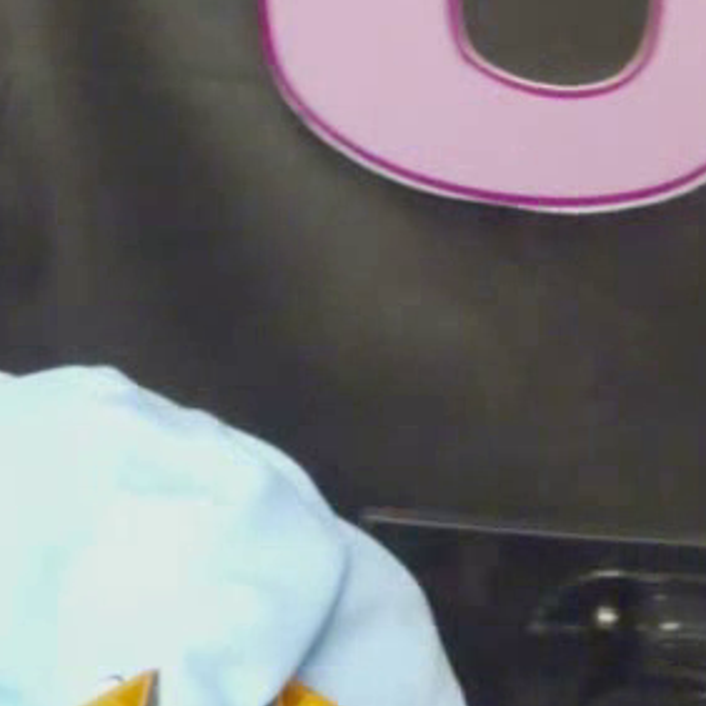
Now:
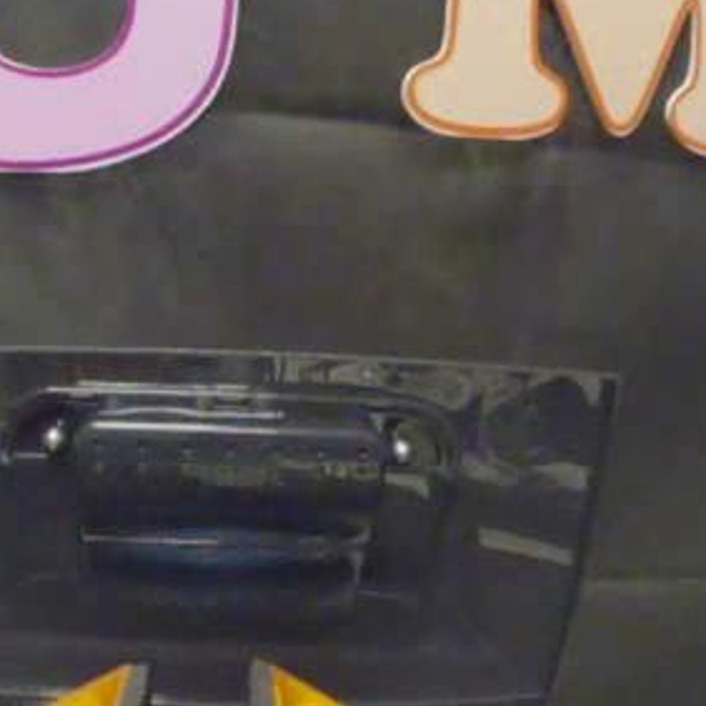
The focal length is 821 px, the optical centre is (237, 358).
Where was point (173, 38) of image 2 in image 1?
out of view
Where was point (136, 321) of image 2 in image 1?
[601, 385]
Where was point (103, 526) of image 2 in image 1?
[624, 698]
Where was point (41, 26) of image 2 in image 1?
[530, 27]
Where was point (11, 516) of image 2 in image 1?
[525, 680]
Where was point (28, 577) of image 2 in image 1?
out of view
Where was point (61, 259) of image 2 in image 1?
[529, 308]
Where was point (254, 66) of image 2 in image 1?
out of view
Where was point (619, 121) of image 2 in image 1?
out of view
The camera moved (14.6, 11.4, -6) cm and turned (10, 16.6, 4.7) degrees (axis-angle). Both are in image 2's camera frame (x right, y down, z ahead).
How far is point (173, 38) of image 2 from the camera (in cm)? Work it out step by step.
In image 1: out of view, so can't triangulate
Depth ~ 46.1 cm
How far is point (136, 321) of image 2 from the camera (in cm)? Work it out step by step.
In image 1: (601, 385)
Lens distortion: too large to triangulate
Depth ~ 53.2 cm
